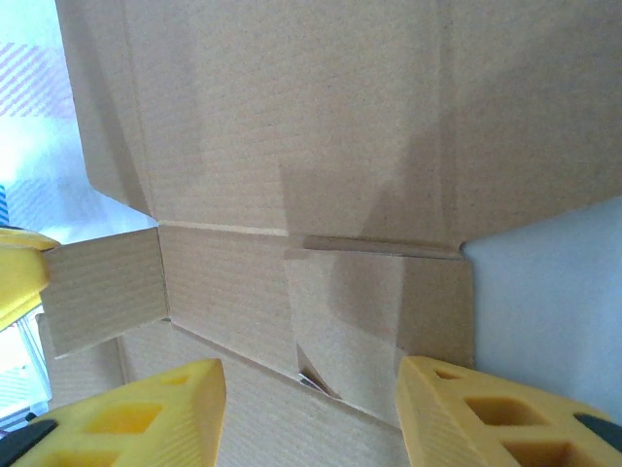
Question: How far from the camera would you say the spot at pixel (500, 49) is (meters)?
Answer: 0.068 meters.

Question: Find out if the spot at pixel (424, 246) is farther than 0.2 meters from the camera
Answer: No.

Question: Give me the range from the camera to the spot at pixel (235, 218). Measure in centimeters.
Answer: 13.4 centimeters.

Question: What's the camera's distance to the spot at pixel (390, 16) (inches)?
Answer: 3.2 inches.

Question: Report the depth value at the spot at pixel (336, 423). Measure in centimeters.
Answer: 11.8 centimeters.

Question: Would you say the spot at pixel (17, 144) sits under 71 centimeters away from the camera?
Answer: Yes.

